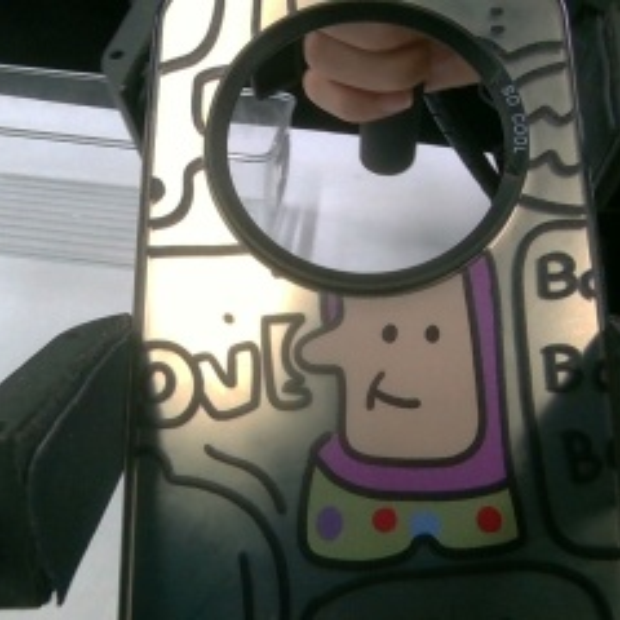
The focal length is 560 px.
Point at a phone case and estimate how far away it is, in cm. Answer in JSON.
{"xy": [373, 468], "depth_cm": 7.9}
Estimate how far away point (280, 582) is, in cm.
7.6
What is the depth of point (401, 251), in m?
0.35
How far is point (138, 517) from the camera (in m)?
0.08
